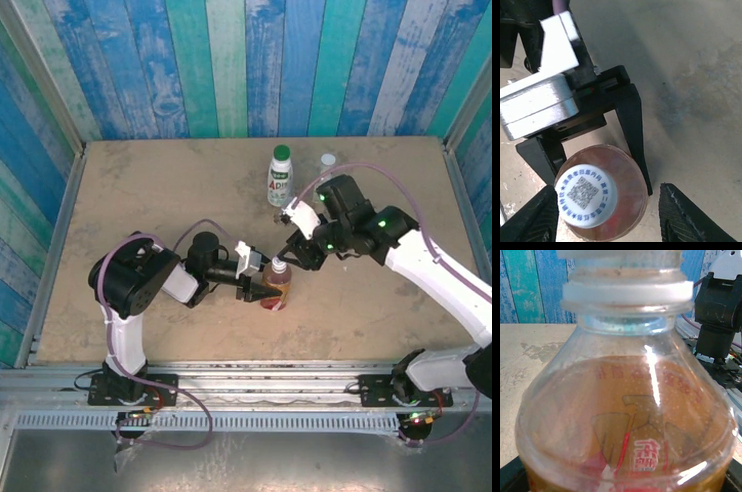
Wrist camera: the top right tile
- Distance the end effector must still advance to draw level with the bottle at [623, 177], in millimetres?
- around 52 millimetres
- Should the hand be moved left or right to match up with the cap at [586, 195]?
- left
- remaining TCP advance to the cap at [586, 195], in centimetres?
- around 1.5 centimetres
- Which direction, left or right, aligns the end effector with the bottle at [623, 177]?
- right
